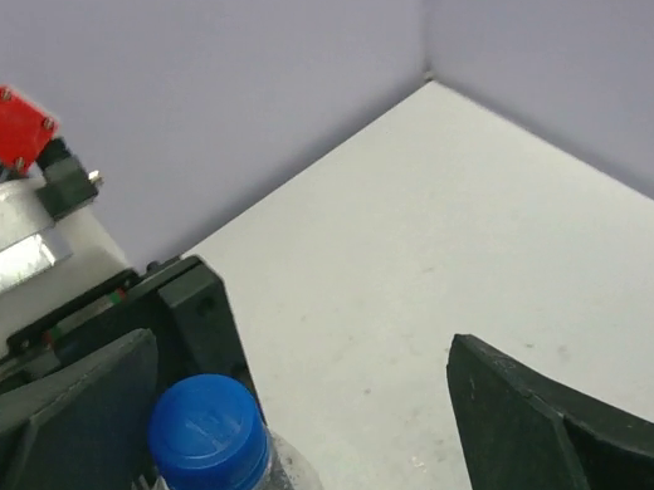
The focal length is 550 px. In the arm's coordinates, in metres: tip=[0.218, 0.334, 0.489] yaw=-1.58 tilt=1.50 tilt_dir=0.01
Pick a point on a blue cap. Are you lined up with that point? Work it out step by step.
Blue cap: at (210, 451)
Spot straight below the gripper: below the image
Error right in the image ≈ -0.023 m
Error up in the image ≈ -0.029 m (measured in the arm's xy plane; from this camera angle, the point appears above the landing spot)
Image right, in the arm's axes = (cos(yaw), sin(yaw)) = (cos(-1.58), sin(-1.58)) = (-0.009, -1.000)
Image up, in the arm's axes = (-sin(yaw), cos(yaw)) = (1.000, -0.009)
Move = error right * image right + error up * image up = -0.023 * (-0.009, -1.000) + (-0.029) * (1.000, -0.009) = (-0.029, 0.023) m
New position = tip + move = (0.218, 0.334) + (-0.029, 0.023) = (0.189, 0.357) m
Distance to move = sqrt((-0.029)^2 + 0.023^2) = 0.037 m
Lined up (within 0.02 m)? 0.037 >= 0.02, so no
